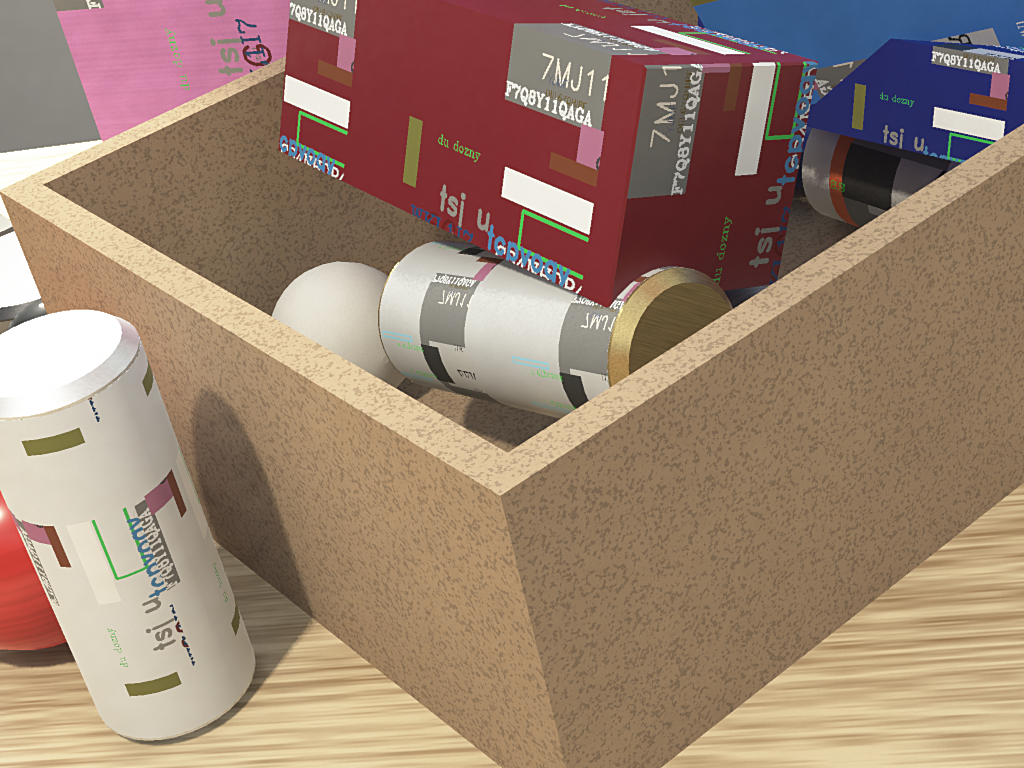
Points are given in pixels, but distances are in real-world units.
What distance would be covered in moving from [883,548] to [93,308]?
0.937 feet

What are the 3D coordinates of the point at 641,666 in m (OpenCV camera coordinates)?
(0.036, 0.078, 0.478)

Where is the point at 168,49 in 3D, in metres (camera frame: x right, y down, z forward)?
(-0.166, -0.162, 0.832)

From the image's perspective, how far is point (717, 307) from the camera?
52.3cm

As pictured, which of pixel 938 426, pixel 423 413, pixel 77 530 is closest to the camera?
pixel 423 413

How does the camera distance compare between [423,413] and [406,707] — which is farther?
[406,707]

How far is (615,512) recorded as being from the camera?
1.474 feet

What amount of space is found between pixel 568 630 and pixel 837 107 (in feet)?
0.856

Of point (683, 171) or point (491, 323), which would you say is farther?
point (491, 323)

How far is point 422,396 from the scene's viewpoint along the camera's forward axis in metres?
0.682

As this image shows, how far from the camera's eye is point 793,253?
0.719 metres

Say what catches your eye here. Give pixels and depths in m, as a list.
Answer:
- box (556,131): 0.518 m

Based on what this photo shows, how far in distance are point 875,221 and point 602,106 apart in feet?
0.280

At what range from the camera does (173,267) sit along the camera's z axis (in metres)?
0.555

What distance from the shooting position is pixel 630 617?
18.40 inches

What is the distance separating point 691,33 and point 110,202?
23.5cm

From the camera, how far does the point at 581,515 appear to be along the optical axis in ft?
1.448

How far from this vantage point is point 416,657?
52.3 cm
